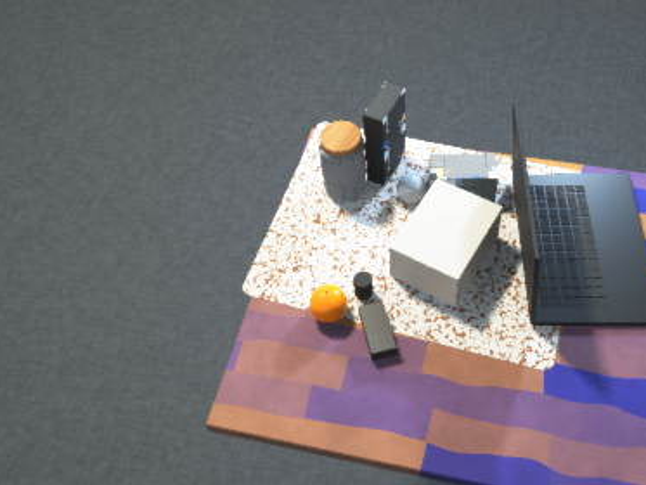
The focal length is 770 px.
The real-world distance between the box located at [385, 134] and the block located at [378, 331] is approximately 0.36 m.
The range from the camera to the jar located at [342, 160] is 1.38 m.
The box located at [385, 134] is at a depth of 1.39 m.
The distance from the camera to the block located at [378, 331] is 1.30 m.
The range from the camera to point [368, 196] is 1.49 m.
